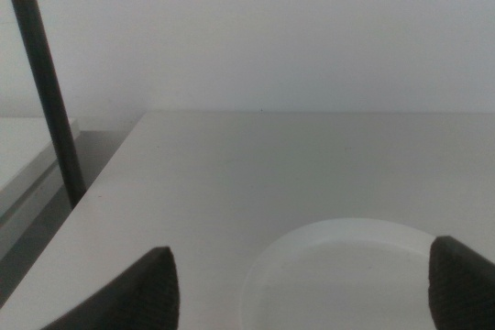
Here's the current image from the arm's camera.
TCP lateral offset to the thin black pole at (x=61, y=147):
left: 237 millimeters
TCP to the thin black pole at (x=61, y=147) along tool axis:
302 millimeters
